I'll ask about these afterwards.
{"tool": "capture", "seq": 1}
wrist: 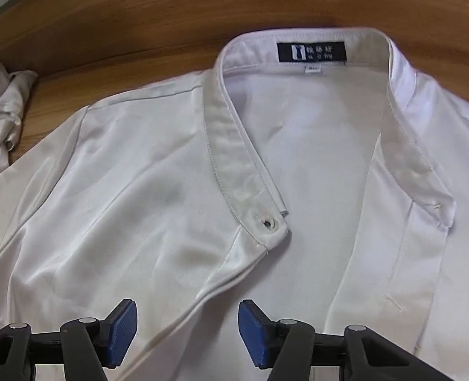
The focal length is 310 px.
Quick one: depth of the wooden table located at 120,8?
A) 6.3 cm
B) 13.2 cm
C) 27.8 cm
C) 27.8 cm
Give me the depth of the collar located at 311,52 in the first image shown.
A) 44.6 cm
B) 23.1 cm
B) 23.1 cm
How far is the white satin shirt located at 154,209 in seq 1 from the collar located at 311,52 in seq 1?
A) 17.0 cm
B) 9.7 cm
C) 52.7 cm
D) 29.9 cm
A) 17.0 cm
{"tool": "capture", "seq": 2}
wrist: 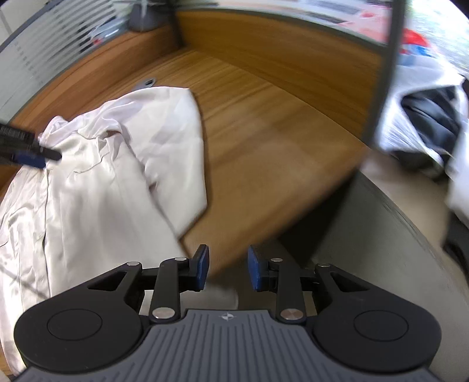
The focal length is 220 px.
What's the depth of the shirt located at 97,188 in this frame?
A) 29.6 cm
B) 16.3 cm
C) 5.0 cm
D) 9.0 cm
A) 29.6 cm
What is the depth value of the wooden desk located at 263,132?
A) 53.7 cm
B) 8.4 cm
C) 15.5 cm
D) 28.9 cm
D) 28.9 cm
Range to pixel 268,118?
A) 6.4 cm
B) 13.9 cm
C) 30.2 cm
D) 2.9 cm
C) 30.2 cm
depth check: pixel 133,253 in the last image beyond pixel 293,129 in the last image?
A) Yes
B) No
B) No
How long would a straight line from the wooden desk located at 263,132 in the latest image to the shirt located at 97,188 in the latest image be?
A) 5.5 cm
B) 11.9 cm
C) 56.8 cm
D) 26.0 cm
D) 26.0 cm
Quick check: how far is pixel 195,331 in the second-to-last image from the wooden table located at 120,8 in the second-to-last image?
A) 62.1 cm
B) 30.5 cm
B) 30.5 cm
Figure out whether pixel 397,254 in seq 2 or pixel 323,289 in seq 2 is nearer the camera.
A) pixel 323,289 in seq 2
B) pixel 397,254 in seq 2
A) pixel 323,289 in seq 2
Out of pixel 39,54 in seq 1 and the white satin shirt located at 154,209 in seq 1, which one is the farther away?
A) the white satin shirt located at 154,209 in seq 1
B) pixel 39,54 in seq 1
B) pixel 39,54 in seq 1
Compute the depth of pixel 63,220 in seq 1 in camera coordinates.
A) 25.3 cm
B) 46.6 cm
A) 25.3 cm
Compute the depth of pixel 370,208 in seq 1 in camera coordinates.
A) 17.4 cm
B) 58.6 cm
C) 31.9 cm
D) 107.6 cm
A) 17.4 cm
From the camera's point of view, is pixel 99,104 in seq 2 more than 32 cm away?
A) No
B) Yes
B) Yes
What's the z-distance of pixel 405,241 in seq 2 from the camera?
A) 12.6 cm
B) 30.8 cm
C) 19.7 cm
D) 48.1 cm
B) 30.8 cm
